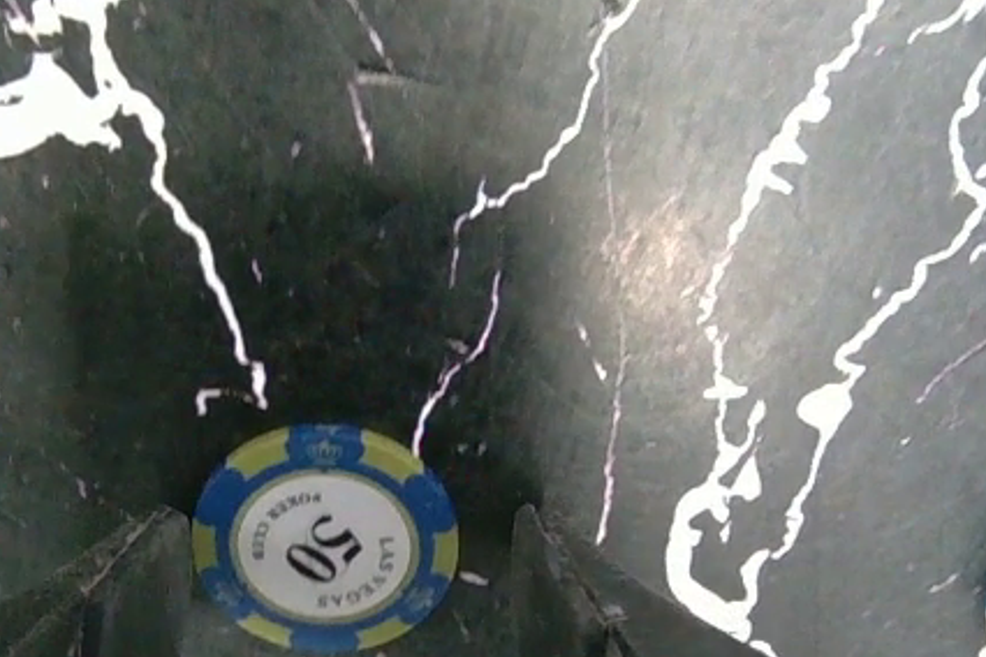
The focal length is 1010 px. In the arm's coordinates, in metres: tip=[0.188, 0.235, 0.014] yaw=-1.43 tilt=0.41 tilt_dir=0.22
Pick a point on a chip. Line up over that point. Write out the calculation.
Chip: pixel (325, 526)
Spot straight below the gripper: (344, 529)
Gap right in the image ≈ -0.003 m
Gap up in the image ≈ 0.003 m
Image right, in the arm's axes = (cos(yaw), sin(yaw)) = (cos(-1.43), sin(-1.43)) = (0.140, -0.990)
Image up, in the arm's axes = (-sin(yaw), cos(yaw)) = (0.990, 0.140)
Move = gap right * image right + gap up * image up = -0.003 * (0.140, -0.990) + 0.003 * (0.990, 0.140) = (0.003, 0.003) m
New position = tip + move = (0.188, 0.235) + (0.003, 0.003) = (0.191, 0.238) m
Length of the move = sqrt(0.003^2 + 0.003^2) = 0.004 m
Lined up to begin with (within 0.02 m)? 0.004 < 0.02, so yes
